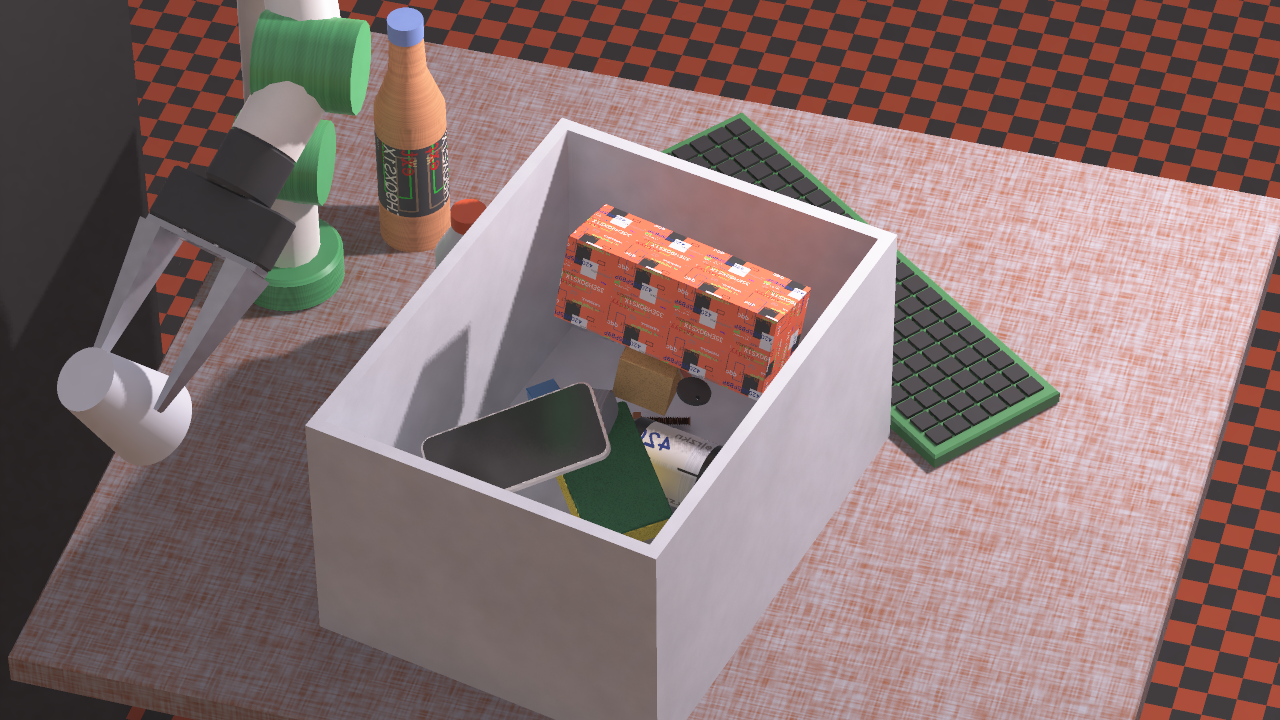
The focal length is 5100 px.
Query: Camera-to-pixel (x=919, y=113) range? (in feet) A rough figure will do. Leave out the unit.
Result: 19
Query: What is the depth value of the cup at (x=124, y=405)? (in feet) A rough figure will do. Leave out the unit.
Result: 12
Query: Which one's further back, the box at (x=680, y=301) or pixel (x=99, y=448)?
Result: pixel (x=99, y=448)
